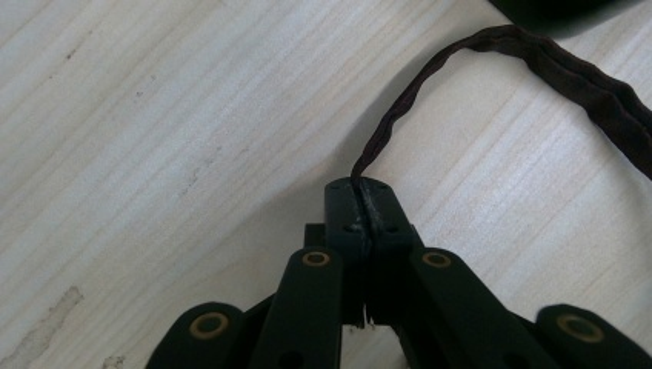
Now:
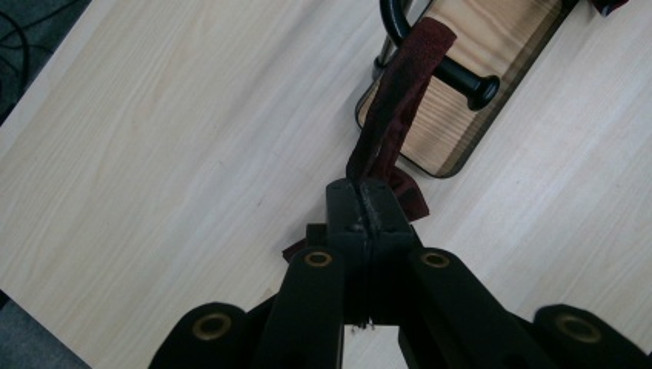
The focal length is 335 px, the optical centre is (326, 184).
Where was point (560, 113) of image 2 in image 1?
out of view
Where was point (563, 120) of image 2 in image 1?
out of view
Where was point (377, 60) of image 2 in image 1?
out of view
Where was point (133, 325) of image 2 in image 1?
out of view
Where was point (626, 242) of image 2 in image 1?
out of view
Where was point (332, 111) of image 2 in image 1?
out of view
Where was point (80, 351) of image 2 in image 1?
out of view
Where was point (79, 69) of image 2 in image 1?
out of view
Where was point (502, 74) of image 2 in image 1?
out of view
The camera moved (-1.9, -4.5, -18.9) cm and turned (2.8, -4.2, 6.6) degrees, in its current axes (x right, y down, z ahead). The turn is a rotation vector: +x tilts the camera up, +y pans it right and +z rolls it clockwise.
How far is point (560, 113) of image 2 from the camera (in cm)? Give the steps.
In image 1: out of view, so can't triangulate
Estimated depth: about 29.0 cm
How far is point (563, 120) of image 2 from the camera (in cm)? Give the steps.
In image 1: out of view, so can't triangulate
Estimated depth: about 29.0 cm
